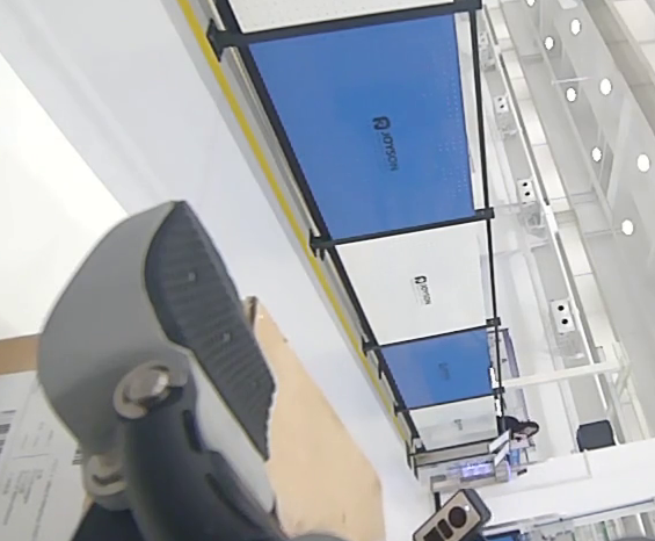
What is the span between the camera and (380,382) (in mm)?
4819

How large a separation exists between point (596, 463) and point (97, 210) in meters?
5.625

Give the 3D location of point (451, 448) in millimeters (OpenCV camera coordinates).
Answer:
(1300, 1906, 5933)

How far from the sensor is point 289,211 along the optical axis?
317.5 cm

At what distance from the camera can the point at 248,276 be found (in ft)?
8.354

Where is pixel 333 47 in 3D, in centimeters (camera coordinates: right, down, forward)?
(1.3, -99.5, 246.5)

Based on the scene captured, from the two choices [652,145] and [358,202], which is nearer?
[358,202]

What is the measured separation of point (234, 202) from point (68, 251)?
2.085m

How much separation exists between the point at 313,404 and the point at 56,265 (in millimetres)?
197

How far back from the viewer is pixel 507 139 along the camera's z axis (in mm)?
6463

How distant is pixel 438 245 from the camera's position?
11.765ft

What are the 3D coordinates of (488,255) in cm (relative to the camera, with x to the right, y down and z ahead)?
(108.1, -9.0, 367.5)

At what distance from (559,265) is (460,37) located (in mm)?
4596

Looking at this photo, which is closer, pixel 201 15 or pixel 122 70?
pixel 122 70

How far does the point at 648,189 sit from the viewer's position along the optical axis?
5680 mm

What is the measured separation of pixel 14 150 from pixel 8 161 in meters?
0.010

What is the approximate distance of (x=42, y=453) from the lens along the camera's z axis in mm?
302

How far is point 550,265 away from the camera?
6374 millimetres

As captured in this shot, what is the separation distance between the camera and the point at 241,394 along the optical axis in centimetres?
10.4

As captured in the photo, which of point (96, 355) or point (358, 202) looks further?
point (358, 202)

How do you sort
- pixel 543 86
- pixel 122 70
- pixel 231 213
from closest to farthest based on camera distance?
pixel 122 70 < pixel 231 213 < pixel 543 86

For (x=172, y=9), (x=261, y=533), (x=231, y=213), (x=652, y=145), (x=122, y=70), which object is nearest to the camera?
(x=261, y=533)

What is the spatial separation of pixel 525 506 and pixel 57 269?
18.453 ft
